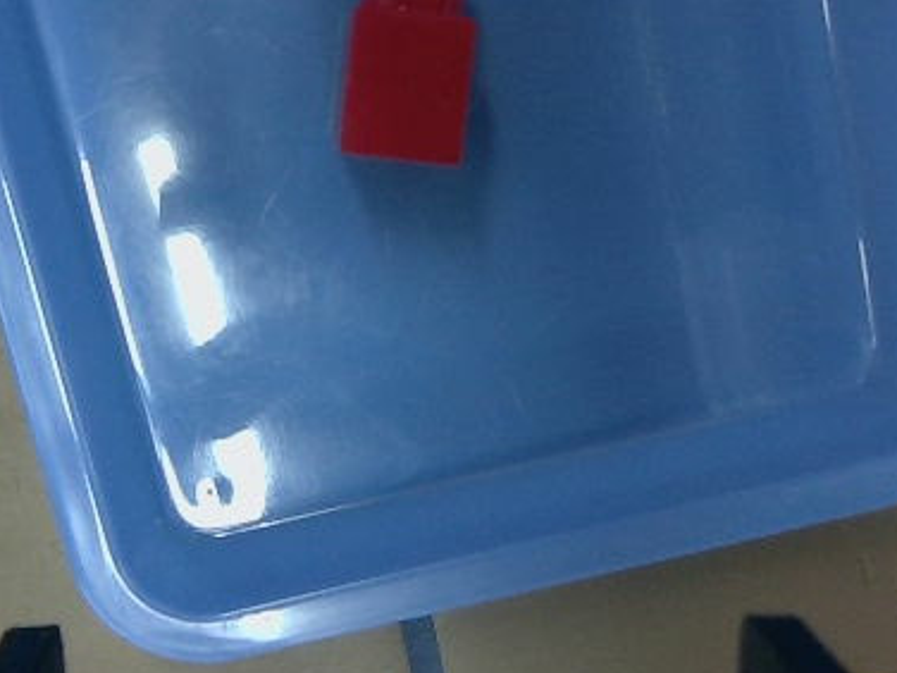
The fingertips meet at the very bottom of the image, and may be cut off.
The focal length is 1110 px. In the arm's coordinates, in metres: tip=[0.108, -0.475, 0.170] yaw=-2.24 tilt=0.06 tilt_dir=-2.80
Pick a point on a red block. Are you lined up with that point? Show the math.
Red block: at (411, 32)
Where the gripper would land: (328, 368)
Gap right in the picture: about 0.021 m
Gap up in the picture: about 0.094 m
Picture right, in the arm's axes = (cos(yaw), sin(yaw)) = (cos(-2.24), sin(-2.24)) = (-0.620, -0.784)
Picture up, in the arm's axes = (-sin(yaw), cos(yaw)) = (0.784, -0.620)
Move = gap right * picture right + gap up * picture up = 0.021 * (-0.620, -0.784) + 0.094 * (0.784, -0.620) = (0.061, -0.075) m
Target = tip + move = (0.108, -0.475) + (0.061, -0.075) = (0.169, -0.550) m
Distance to move = sqrt(0.061^2 + (-0.075)^2) = 0.097 m
Lined up (within 0.02 m)? 0.097 >= 0.02, so no
